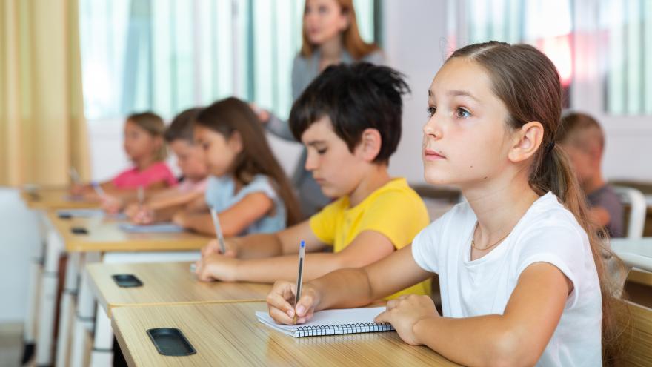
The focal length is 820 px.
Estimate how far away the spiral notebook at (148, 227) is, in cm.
256.2
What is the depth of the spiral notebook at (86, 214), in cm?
308.0
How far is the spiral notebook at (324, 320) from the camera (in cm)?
120.6
